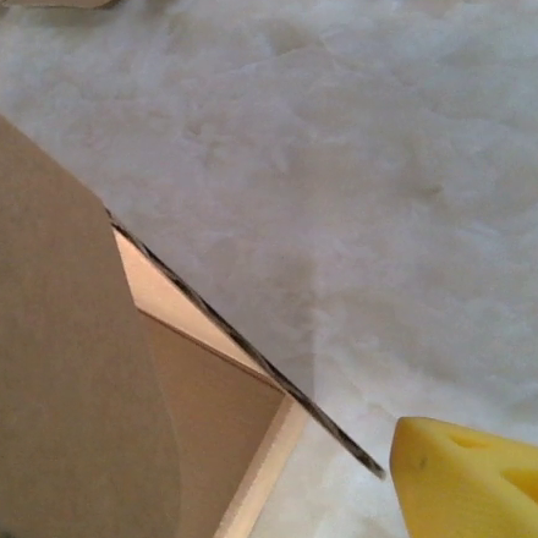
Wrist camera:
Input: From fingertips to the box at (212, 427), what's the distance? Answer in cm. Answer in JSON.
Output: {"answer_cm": 16.7}
